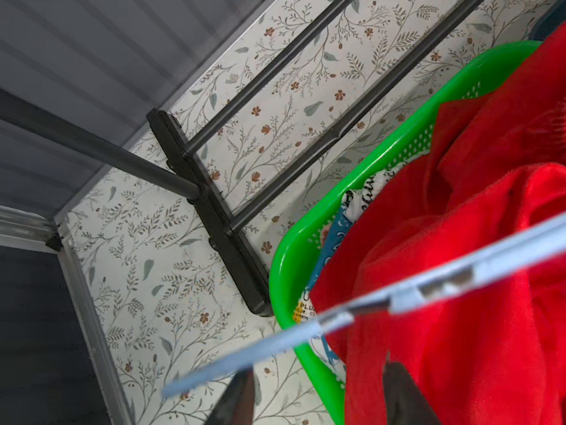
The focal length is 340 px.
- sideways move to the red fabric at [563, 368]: Right by 0.125 m.
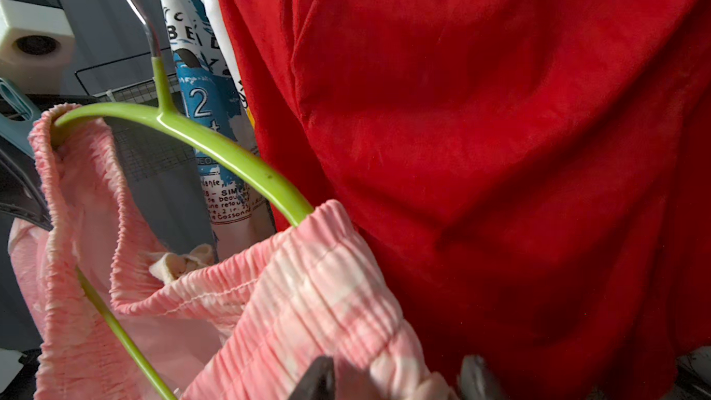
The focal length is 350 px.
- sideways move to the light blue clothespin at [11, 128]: Left by 0.250 m.
